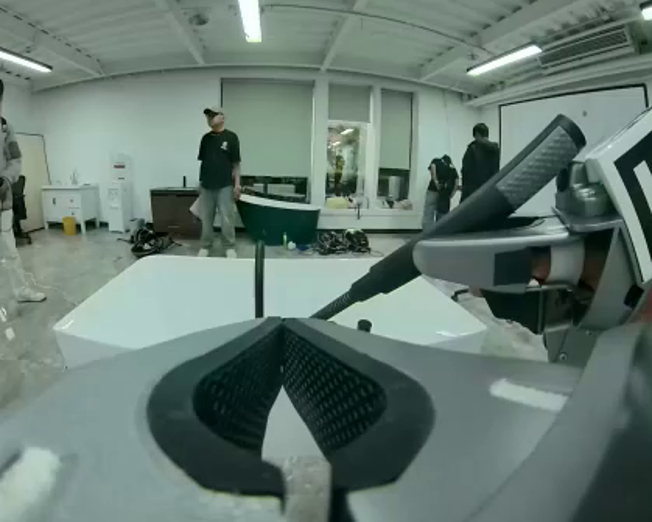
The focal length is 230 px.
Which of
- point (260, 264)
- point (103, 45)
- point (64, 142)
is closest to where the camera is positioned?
point (260, 264)

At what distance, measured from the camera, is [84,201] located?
7.962 ft

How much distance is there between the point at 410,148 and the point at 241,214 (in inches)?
122.49

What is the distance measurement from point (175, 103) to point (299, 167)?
2.259m

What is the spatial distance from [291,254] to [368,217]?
1704mm

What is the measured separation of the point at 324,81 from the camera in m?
3.006

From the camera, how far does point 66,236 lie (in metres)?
2.239

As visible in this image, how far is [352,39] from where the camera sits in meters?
2.250

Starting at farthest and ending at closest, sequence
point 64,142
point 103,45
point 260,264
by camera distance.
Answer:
1. point 64,142
2. point 103,45
3. point 260,264

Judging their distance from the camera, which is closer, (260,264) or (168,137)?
(260,264)

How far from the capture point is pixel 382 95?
11.043 feet

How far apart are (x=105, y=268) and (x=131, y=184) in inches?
73.18

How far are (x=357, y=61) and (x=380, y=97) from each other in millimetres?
728

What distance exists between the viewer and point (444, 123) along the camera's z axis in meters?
3.739

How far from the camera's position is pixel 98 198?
2694 millimetres

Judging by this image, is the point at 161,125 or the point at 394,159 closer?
the point at 161,125

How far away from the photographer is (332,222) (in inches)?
150.34

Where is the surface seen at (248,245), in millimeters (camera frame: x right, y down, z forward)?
(-1013, -184, 2980)

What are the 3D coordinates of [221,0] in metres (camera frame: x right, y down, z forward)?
(-0.901, -2.487, 1.251)

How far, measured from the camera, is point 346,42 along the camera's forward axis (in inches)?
91.47

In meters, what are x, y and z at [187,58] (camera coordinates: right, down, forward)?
(-1.907, -2.861, 2.178)

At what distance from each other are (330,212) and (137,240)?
112.43 inches

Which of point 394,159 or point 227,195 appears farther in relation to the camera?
point 394,159
